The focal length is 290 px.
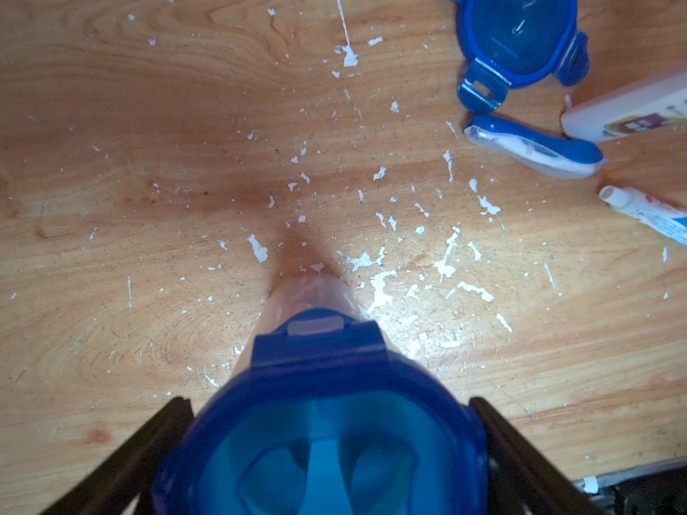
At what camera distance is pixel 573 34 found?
0.691ft

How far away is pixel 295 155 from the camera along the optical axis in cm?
20.1

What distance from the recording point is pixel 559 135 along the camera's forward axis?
22.7 centimetres

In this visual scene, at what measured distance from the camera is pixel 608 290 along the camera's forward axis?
25.1cm

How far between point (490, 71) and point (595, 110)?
2.84 inches

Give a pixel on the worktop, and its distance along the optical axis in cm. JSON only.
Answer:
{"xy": [93, 224], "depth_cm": 18.8}

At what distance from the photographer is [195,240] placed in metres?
0.199

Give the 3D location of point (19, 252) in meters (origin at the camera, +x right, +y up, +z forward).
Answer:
(-0.217, 0.003, 0.183)

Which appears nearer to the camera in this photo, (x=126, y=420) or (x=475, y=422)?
(x=475, y=422)

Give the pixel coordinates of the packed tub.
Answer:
[307,295]

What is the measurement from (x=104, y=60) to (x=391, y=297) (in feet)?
0.806

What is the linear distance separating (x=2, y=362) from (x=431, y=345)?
0.308 meters

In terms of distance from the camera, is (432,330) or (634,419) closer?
(432,330)

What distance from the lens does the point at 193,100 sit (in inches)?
7.34

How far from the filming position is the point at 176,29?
17.9 cm

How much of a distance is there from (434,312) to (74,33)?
302mm

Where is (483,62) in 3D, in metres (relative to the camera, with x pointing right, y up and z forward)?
(0.098, 0.128, 0.203)

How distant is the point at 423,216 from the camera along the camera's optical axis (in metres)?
0.220

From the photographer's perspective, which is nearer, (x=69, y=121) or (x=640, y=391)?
(x=69, y=121)
